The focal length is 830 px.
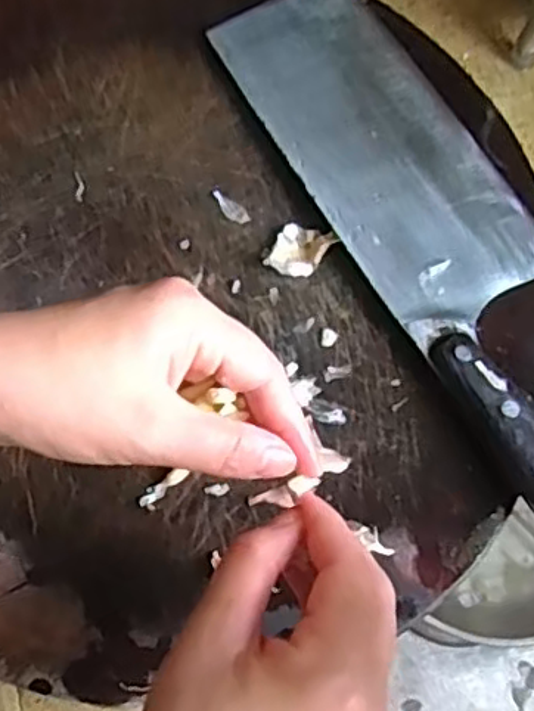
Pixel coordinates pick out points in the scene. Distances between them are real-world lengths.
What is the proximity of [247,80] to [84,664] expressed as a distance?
10.97 inches

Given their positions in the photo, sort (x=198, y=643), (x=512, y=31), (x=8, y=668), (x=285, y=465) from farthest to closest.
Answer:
(x=512, y=31)
(x=8, y=668)
(x=285, y=465)
(x=198, y=643)

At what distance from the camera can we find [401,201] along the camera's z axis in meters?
0.39

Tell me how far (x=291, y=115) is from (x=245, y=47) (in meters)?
0.04

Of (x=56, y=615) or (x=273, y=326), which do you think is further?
(x=273, y=326)

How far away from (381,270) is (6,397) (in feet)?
0.64

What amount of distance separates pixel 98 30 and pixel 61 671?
30.4 centimetres

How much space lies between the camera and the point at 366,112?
16.05 inches

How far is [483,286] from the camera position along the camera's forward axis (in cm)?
38.3

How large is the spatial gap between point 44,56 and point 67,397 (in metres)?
0.24

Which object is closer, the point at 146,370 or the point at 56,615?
the point at 146,370

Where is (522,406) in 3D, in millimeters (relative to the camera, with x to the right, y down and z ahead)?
(107, 22, 353)

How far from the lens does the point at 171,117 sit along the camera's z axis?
412 mm

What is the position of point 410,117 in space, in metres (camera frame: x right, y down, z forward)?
(0.067, -0.111, 0.408)

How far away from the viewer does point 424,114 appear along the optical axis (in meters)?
0.41

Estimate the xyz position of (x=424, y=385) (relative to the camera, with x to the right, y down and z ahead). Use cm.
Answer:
(7.0, 1.4, 37.8)

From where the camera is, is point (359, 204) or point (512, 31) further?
point (512, 31)

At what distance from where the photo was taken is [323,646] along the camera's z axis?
23.5 cm

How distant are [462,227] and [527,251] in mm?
31

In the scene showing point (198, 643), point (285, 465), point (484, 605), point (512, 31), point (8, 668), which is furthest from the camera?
point (484, 605)

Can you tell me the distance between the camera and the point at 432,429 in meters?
0.37

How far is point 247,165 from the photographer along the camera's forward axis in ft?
1.33

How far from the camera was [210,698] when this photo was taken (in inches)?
9.31
